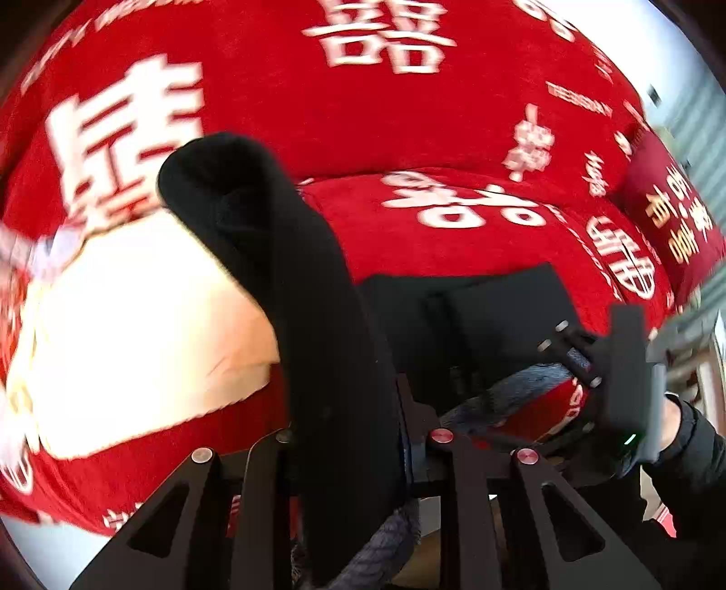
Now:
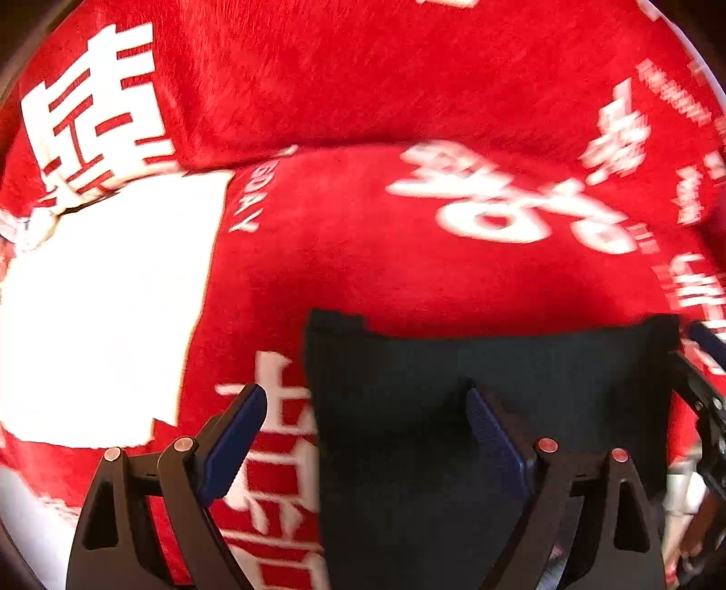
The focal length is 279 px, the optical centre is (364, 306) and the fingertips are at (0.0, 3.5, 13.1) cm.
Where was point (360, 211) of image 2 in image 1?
[370, 220]
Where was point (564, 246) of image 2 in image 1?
[499, 226]
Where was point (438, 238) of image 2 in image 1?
[421, 232]
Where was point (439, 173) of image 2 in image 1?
[412, 191]
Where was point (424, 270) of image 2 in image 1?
[419, 248]
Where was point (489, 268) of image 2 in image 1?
[455, 246]
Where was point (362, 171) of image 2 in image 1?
[363, 193]
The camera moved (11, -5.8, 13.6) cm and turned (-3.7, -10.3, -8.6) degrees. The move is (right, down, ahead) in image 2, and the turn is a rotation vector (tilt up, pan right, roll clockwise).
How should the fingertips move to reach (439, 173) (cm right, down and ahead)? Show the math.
In image 1: (412, 191)
Lens distortion: significant, but it mostly cancels in the depth
With the camera's turn undone = (412, 191) rotated by (3.7, 10.3, 8.6) degrees = (488, 175)
Disparity in x = 488 - 439 = 49 px
Pixels from centre = 488 - 364 = 124 px
Depth = (focal length * move right - pixels from centre * move ahead) / disparity = (279 * 11 - 124 * 13.6) / 49 = (3069 - 1686.4) / 49 = 1382.6 / 49 = 28.2 cm
Right of the camera: about 8.4 cm
Down from the camera: about -15.1 cm
From the fingertips = (right, down, depth) - fingertips = (8.4, -15.1, 28.2) - (0.0, 3.5, 13.1) = (8.4, -18.6, 15.1) cm
Between the fingers? no
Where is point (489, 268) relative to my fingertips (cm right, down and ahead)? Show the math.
In image 1: (455, 246)
Lens distortion: small
With the camera's turn undone = (455, 246) rotated by (3.7, 10.3, 8.6) degrees = (527, 241)
Disparity in x = 527 - 489 = 38 px
Pixels from centre = 527 - 364 = 163 px
Depth = (focal length * move right - pixels from centre * move ahead) / disparity = (279 * 11 - 163 * 13.6) / 38 = (3069 - 2216.8) / 38 = 852.2 / 38 = 22.4 cm
Right of the camera: about 10.8 cm
Down from the camera: about -3.3 cm
From the fingertips = (right, down, depth) - fingertips = (10.8, -3.3, 22.4) - (0.0, 3.5, 13.1) = (10.8, -6.8, 9.3) cm
Between the fingers? no
